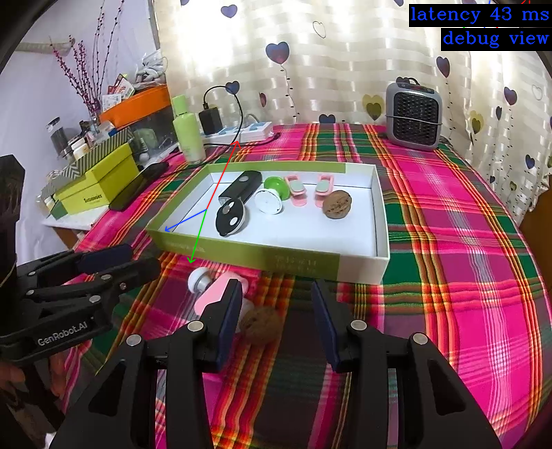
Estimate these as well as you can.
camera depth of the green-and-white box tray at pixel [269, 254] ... 16.7 centimetres
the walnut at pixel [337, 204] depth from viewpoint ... 20.5 centimetres
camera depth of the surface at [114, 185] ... 39.1 centimetres
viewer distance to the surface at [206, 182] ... 30.4 centimetres
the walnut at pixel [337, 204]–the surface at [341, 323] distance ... 14.5 centimetres
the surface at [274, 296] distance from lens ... 16.7 centimetres
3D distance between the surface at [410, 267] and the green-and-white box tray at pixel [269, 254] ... 12.6 centimetres
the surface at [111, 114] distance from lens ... 44.0 centimetres
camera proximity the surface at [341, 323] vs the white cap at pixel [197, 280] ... The surface at [341, 323]
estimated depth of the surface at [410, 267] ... 16.0 centimetres
